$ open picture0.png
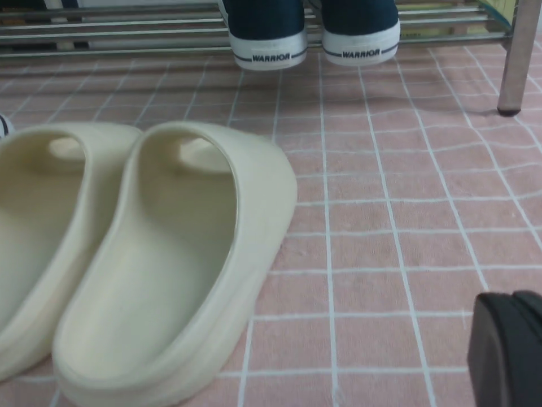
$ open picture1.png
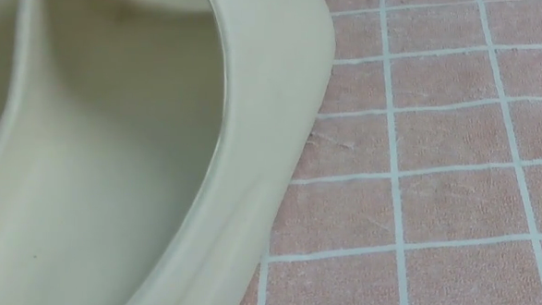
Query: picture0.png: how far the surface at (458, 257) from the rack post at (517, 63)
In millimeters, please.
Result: 241 millimeters
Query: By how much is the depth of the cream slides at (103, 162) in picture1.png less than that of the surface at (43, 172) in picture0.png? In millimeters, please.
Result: 84 millimeters
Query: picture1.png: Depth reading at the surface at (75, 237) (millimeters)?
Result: 298 millimeters
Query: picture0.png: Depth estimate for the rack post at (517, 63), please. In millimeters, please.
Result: 474 millimeters
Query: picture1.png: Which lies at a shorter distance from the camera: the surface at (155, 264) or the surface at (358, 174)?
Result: the surface at (155, 264)
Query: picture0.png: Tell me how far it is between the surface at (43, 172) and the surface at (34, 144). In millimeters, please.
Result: 45 millimeters
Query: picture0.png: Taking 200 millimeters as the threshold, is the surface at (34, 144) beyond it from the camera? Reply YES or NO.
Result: YES
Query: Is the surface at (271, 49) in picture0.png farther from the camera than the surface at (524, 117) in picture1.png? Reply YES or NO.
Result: YES
